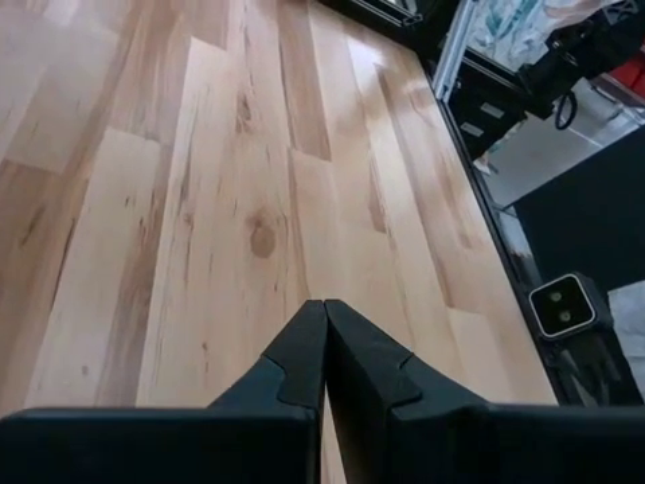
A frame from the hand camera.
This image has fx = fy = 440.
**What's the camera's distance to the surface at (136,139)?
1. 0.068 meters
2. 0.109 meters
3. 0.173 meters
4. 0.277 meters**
4

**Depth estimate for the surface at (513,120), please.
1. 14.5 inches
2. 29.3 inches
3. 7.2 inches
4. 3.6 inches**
2

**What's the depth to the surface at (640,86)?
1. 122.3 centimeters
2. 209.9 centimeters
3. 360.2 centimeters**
3

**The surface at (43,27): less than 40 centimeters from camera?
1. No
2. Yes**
2

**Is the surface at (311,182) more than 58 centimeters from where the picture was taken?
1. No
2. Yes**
1

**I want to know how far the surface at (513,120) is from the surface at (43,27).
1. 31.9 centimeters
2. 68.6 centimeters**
2

